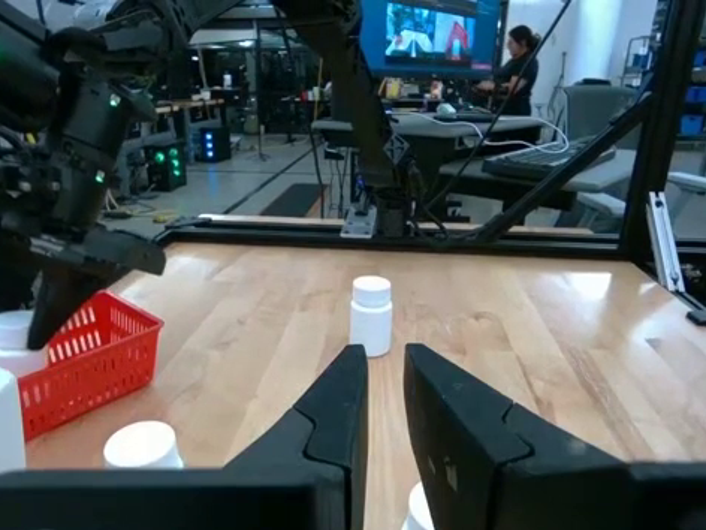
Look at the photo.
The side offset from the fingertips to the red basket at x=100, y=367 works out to 20.0 centimeters to the left.
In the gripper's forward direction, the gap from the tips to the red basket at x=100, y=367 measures 24.1 centimeters.
